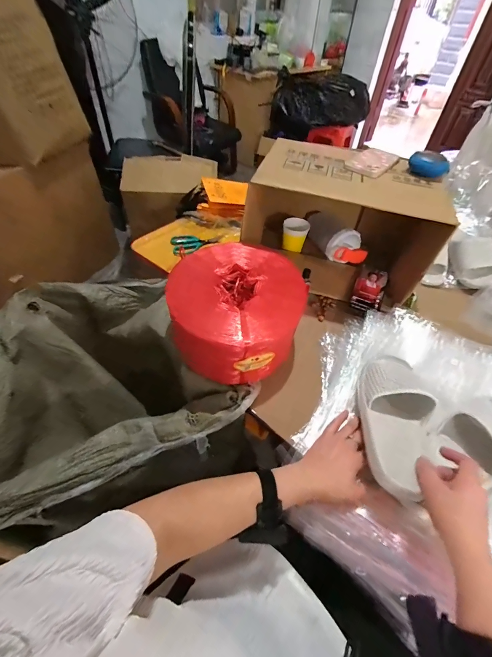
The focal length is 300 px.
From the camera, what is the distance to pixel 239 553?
484 mm

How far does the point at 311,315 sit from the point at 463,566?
0.49 m

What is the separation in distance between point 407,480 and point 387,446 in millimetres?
48

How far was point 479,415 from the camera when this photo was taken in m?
0.52

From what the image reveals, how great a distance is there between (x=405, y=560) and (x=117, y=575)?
1.203 feet

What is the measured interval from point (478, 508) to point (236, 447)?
1.153 feet

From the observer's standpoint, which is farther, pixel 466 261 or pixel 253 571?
pixel 466 261

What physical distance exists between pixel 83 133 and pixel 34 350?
1339 millimetres

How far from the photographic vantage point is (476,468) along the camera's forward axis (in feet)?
1.27

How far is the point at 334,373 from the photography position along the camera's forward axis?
0.59m

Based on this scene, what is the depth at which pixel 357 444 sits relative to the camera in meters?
0.47

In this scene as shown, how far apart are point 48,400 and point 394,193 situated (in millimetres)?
808

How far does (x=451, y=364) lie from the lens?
0.59 meters

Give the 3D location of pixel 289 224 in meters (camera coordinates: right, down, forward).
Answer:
(0.118, -0.279, 0.802)

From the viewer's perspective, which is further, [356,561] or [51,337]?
[51,337]

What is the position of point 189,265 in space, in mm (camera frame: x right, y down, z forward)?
(-113, -127, 598)

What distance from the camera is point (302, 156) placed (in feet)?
2.29

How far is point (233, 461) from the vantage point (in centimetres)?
54.5

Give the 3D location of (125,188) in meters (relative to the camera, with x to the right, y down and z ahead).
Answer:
(-0.566, -0.657, 1.395)

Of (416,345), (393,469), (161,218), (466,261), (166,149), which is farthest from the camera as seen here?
(166,149)

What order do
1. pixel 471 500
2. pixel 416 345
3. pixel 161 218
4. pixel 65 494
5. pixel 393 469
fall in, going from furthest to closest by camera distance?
pixel 161 218
pixel 416 345
pixel 65 494
pixel 393 469
pixel 471 500

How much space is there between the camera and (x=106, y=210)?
2135 millimetres

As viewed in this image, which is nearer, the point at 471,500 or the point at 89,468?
the point at 471,500
